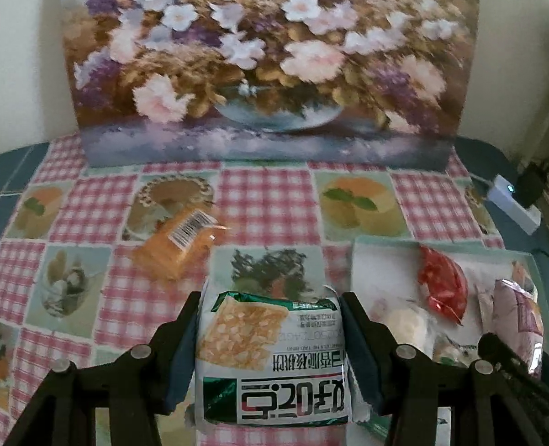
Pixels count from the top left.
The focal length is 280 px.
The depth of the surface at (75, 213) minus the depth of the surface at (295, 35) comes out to 4.4 cm.
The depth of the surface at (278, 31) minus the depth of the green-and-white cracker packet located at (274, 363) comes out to 18.7 cm.
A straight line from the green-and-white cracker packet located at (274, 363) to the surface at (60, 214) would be 39.6 cm long.
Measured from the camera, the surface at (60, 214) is 32.4 cm away.
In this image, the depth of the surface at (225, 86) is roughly 32.3 cm.
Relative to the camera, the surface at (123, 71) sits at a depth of 29.6 cm.
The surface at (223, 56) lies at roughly 29.7 cm from the camera.
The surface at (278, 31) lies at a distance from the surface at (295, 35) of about 2.1 cm.
